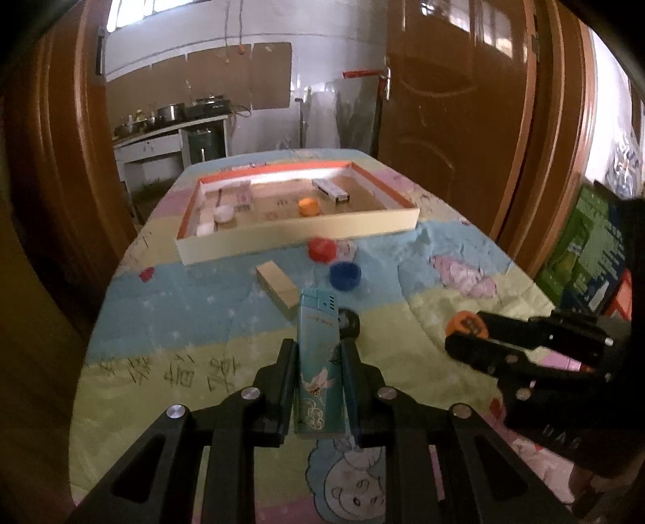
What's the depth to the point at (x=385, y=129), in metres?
About 1.052 metres.
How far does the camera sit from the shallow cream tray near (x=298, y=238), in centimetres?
About 27.6 centimetres.
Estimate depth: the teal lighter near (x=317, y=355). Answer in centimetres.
About 11.7 centimetres.
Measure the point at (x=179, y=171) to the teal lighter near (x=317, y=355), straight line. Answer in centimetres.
About 209.6 centimetres.
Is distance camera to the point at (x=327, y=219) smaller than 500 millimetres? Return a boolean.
True
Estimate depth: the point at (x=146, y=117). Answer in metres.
About 1.382 metres.
